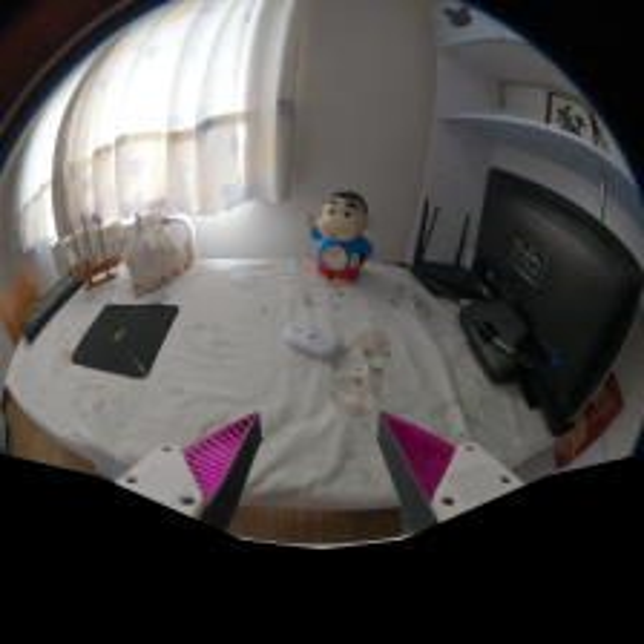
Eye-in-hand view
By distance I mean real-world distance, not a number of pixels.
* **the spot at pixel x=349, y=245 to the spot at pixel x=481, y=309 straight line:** 33.9 cm.
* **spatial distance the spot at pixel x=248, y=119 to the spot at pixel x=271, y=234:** 45.3 cm.
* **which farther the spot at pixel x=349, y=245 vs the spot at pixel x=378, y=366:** The spot at pixel x=349, y=245.
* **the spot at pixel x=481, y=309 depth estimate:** 48.2 cm.
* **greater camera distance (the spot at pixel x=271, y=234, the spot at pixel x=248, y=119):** The spot at pixel x=271, y=234.
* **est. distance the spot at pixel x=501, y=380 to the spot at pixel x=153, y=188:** 120.9 cm.
